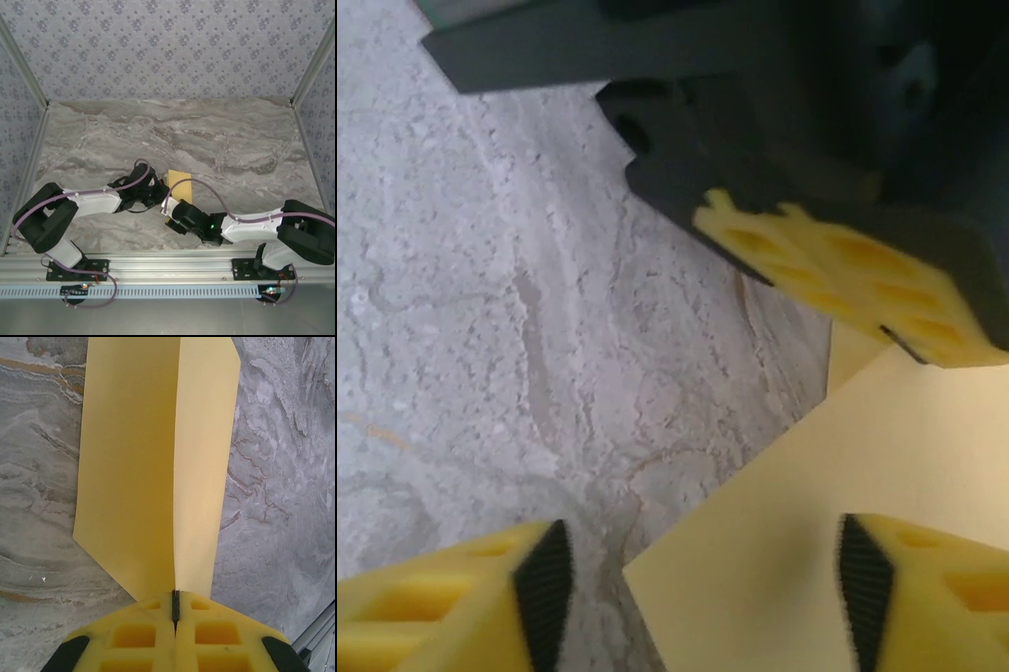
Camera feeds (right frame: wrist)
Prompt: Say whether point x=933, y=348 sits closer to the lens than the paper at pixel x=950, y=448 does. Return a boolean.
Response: True

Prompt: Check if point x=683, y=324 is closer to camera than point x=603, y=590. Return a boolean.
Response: False

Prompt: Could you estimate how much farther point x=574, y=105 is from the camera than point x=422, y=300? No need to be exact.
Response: About 3 centimeters.

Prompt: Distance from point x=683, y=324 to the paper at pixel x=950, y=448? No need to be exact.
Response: About 7 centimeters.

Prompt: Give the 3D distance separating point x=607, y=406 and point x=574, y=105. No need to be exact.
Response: About 9 centimeters.

